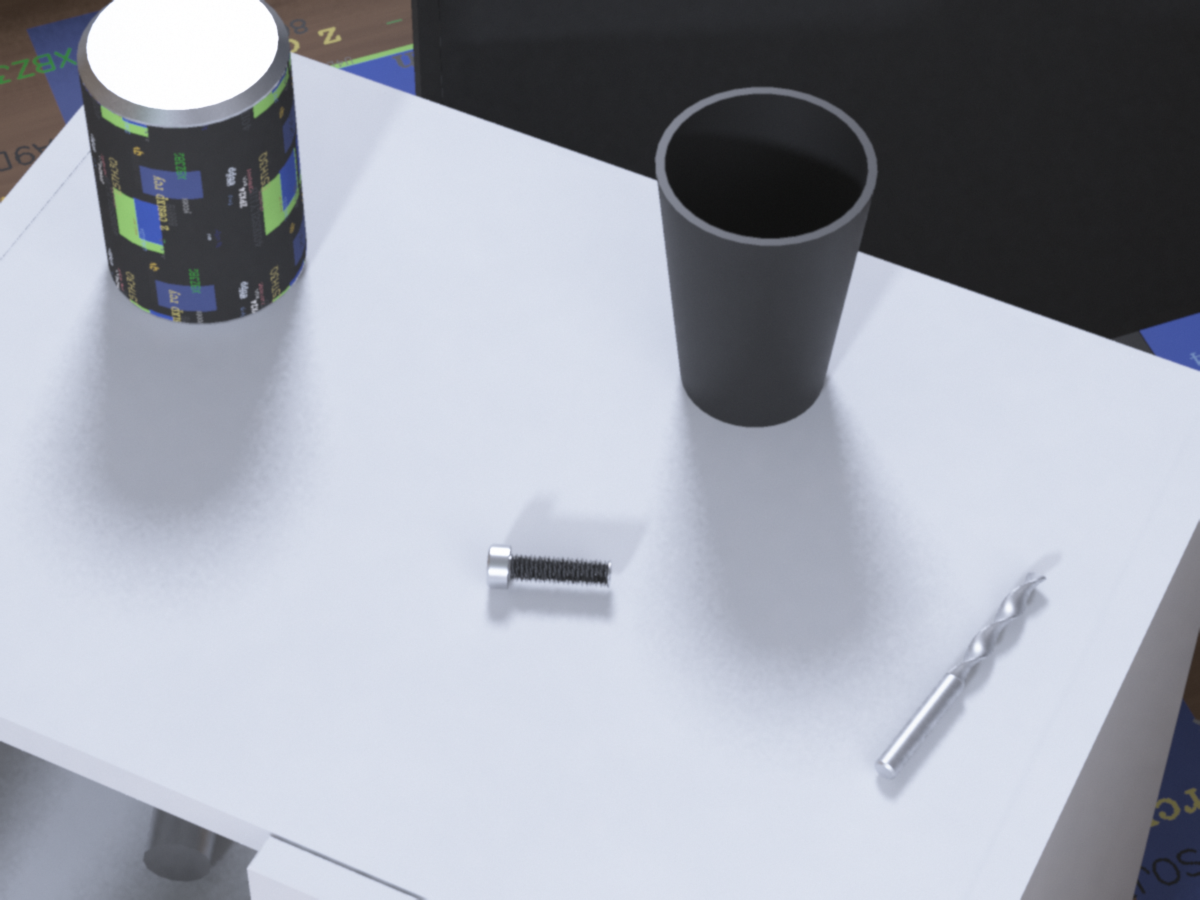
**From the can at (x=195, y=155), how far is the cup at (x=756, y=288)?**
20 centimeters.

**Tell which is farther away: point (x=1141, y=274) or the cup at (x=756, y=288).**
Point (x=1141, y=274).

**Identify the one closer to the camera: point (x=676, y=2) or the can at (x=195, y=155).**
The can at (x=195, y=155).

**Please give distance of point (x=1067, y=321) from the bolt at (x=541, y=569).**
58 centimeters.

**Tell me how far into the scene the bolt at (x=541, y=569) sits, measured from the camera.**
113 centimeters.

